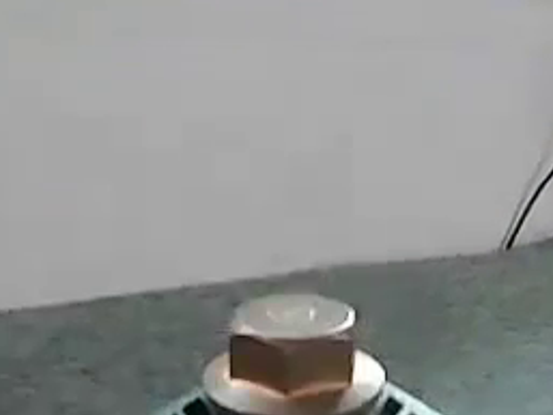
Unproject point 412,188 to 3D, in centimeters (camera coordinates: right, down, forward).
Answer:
(9.0, -1.3, 64.3)

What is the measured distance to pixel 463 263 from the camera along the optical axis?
0.700m

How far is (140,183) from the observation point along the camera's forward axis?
1.689 feet

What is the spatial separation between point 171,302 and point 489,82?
0.256 m

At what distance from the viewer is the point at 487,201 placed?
0.700 m

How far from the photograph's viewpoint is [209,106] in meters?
0.517

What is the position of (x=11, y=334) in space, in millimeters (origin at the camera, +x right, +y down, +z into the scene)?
(-130, 63, 483)

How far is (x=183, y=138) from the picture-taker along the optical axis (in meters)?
0.517

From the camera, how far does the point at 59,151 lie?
478mm

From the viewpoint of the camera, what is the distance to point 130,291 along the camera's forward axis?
1.787 feet

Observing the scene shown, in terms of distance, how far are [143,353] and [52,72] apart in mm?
148

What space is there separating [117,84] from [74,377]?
0.468 ft

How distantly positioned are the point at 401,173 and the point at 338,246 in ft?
0.205

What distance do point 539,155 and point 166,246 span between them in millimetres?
307

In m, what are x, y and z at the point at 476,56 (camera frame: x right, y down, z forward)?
(0.126, -0.095, 0.616)

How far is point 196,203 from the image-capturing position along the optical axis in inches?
21.34

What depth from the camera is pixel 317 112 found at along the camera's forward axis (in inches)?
22.10
